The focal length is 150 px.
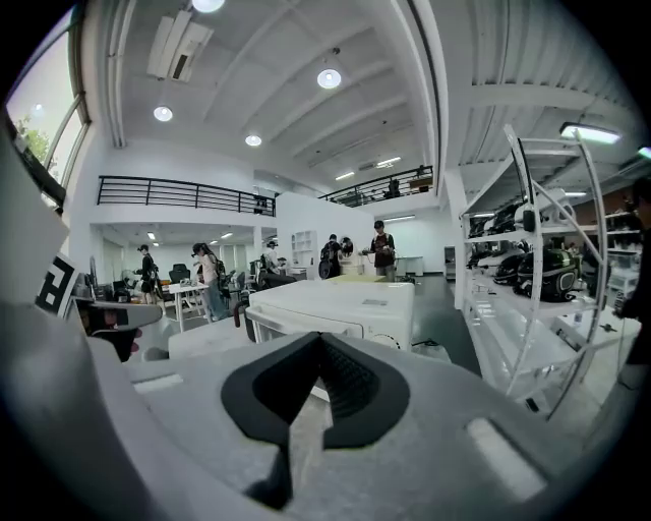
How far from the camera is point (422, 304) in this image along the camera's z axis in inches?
103.30

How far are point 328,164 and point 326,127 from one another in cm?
196.0

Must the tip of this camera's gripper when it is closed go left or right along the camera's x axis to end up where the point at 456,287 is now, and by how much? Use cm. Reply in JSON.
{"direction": "right", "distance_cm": 231.4}

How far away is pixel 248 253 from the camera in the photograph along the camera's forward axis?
6490 mm

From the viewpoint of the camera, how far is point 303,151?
18.810 ft

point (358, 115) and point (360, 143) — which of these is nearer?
point (358, 115)

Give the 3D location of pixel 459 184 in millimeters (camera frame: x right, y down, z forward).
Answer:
(2236, -1188, 1877)

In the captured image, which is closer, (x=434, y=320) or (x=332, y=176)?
(x=434, y=320)

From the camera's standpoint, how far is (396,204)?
15.178 feet

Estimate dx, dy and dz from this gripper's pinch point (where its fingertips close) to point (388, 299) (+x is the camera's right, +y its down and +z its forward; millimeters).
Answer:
(137, 31, 179)

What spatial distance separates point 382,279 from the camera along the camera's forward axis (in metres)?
1.92

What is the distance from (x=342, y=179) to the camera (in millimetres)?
7105

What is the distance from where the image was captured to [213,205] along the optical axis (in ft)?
13.56

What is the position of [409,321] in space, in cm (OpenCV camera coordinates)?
(12.9, 9.5, 20.1)

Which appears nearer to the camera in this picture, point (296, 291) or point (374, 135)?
point (296, 291)

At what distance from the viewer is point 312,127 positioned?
4609mm

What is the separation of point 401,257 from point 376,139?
4.65 m

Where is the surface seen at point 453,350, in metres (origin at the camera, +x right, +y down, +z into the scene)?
(1.431, 1.023, 1.224)

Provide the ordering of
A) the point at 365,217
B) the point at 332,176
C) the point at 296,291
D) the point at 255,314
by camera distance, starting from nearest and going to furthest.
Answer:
the point at 255,314 → the point at 296,291 → the point at 365,217 → the point at 332,176

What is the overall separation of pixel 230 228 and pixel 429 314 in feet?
19.75

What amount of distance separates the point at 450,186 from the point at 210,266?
14.103 ft

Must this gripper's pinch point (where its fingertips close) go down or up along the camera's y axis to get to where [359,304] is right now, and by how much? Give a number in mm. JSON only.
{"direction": "down", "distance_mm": 37}

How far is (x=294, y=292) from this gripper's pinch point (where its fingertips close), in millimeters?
324

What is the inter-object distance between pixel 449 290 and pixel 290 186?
7.12 metres

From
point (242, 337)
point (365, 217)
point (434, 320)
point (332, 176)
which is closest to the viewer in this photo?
point (242, 337)

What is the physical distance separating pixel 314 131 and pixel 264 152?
6.872 ft

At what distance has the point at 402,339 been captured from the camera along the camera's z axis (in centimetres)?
19.2
